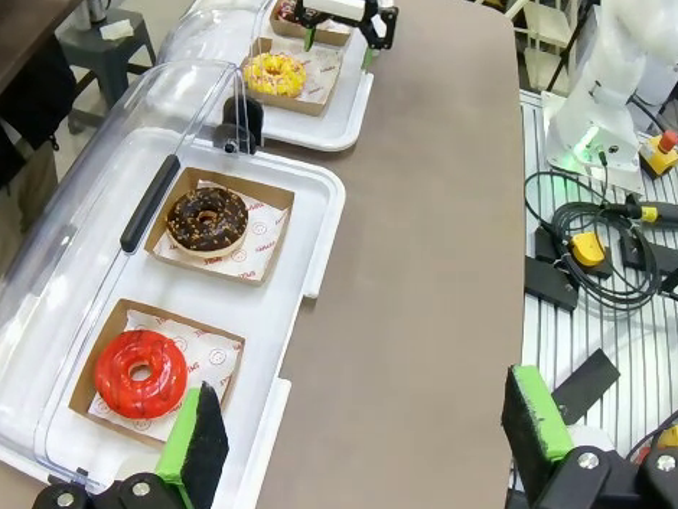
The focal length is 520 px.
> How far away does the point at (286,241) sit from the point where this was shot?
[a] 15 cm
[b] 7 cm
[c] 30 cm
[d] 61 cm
[d] 61 cm
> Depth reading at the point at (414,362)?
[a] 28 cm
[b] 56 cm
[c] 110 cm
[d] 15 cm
[b] 56 cm
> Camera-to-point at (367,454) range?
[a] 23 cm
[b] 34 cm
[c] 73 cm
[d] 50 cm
[d] 50 cm
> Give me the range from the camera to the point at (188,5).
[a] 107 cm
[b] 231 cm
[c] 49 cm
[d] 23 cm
[b] 231 cm
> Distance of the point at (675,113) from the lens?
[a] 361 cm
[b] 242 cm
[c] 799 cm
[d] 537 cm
[b] 242 cm
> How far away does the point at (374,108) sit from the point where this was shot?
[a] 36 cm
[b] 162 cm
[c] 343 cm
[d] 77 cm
[d] 77 cm
